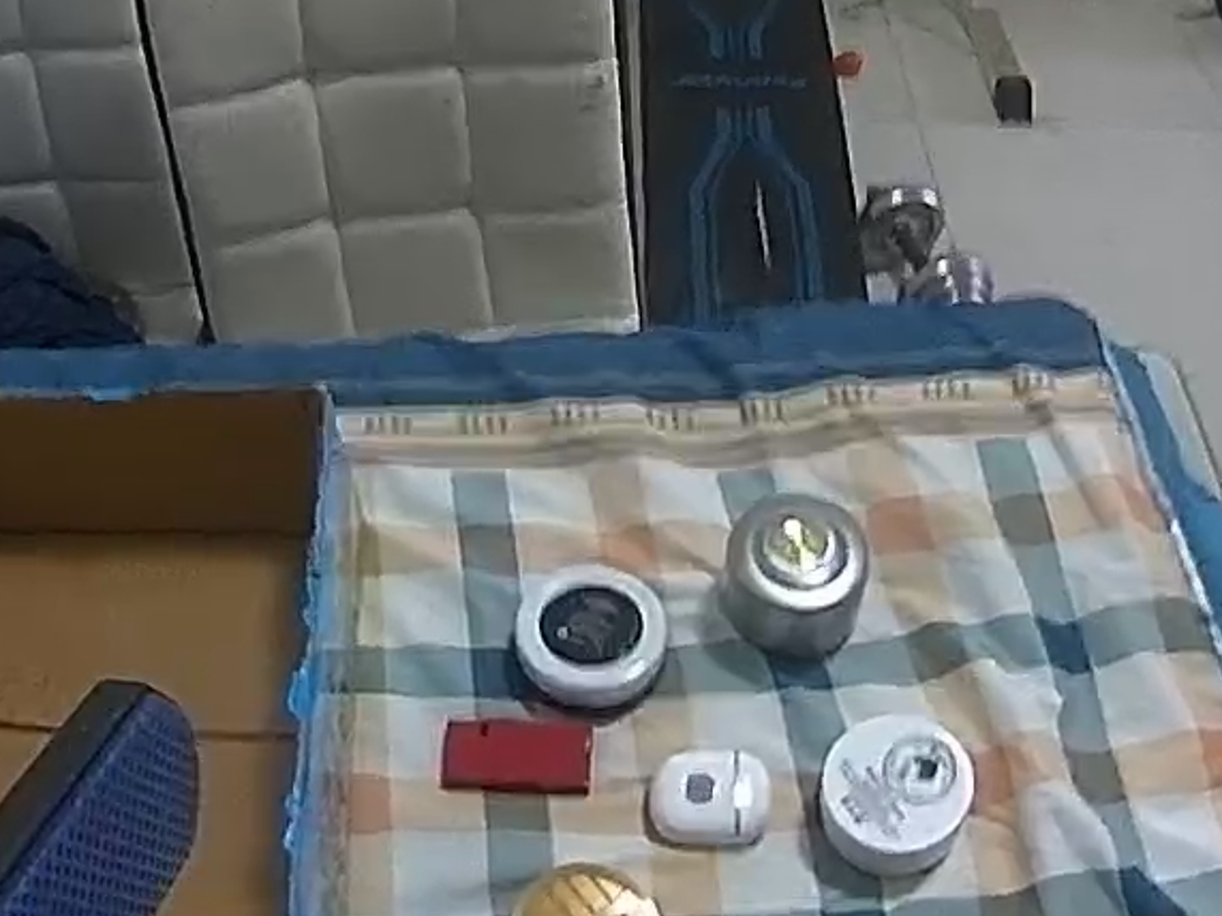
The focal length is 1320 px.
Question: For the black-topped round tin seen at column 591, row 643, the stationary target, which direction must the white round jar be moved horizontally in the image?
Answer: left

Question: Pretend the robot grabs the silver canister and brings it to the black-topped round tin seen at column 591, row 643. Does the gripper carry it left or right in the frame?
Answer: left

Question: With the white round jar as the fixed target, is the black-topped round tin seen at column 591, row 643 moved down or up in the image?
Answer: down

